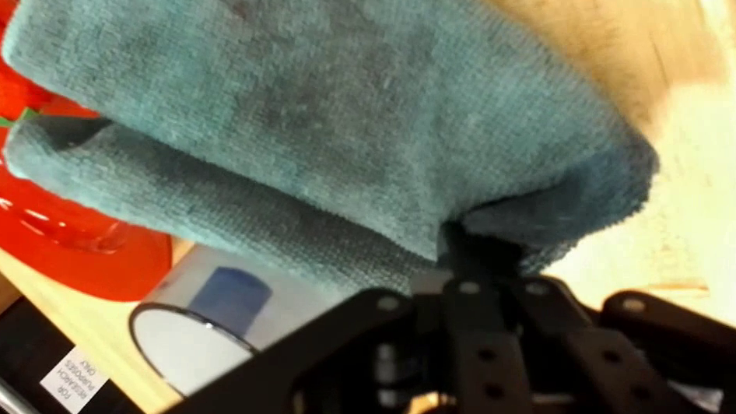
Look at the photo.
### In the actual world, the teal towel at [337, 92] is how far from point [236, 198]? No need to be exact. Tell me briefly.
Best guess: 5 cm.

### How far from the camera would you say point [394, 179] is? No need to be exact. Tell me briefly.
17 cm.

### I wonder if point [579, 264] is further away from the camera than the teal towel at [337, 92].
Yes

### How far apart, point to point, are point [559, 28] and point [579, 264]? No need to be exact. Tell me briefly.
Close to 9 cm.

